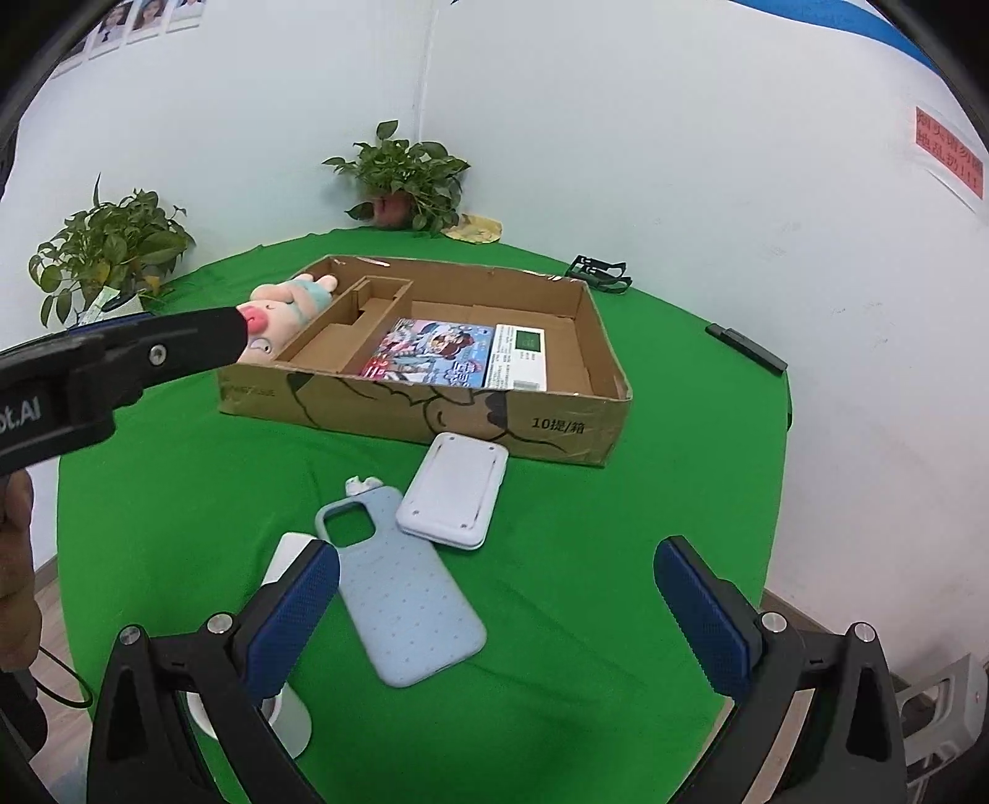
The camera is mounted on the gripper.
1. Pulling the cardboard box @ (310, 383) to centre it in the picture: is the leading edge its right or left side? Return JSON.
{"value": "right"}
2. Moving the cardboard box @ (310, 383) which way, left or right, would make it less off-centre in the picture? Return JSON.
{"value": "right"}
3. Which side border of the image, left or right, has less space between it and the plush toy? Return JSON.
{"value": "left"}
